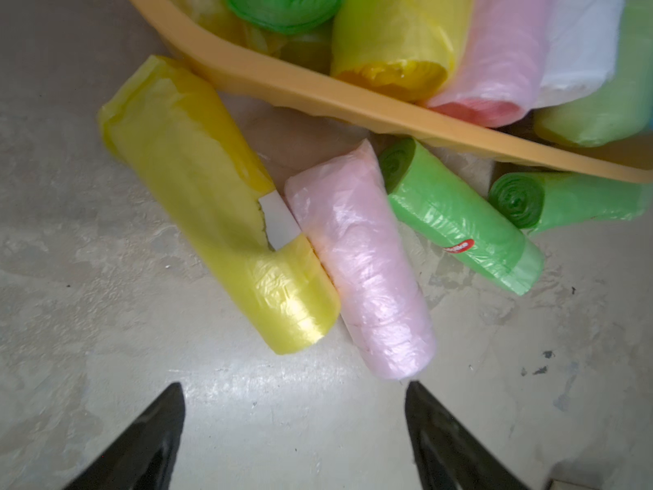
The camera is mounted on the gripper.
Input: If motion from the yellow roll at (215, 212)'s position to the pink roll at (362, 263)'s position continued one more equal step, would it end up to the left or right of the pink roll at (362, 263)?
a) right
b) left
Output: a)
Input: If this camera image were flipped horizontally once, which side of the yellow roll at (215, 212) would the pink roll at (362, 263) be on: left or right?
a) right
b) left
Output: b)
